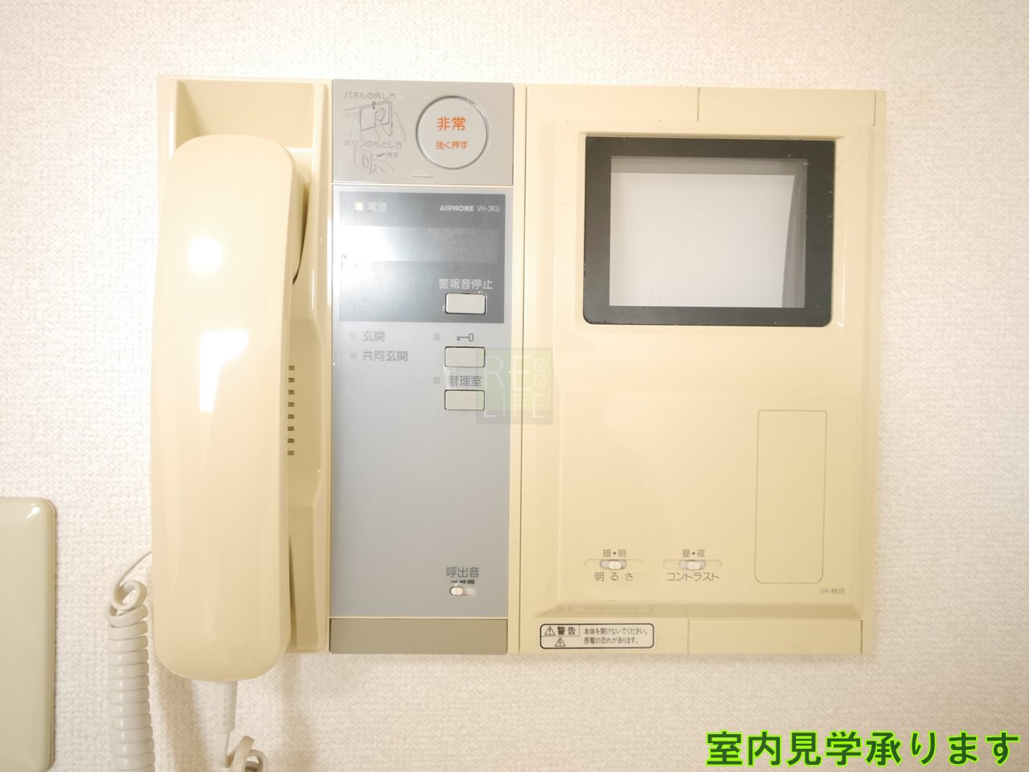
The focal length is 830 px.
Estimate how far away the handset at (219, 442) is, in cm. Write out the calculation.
Opposite edges: (232, 135), (216, 681)
Real span: about 20.9 cm
Span in pixels = sqrt((232 - 216)^2 + (681 - 135)^2) = 546 px
Distance from the camera = focal length * real span / span in pixels = 830 * 20.9 / 546 = 31.8 cm
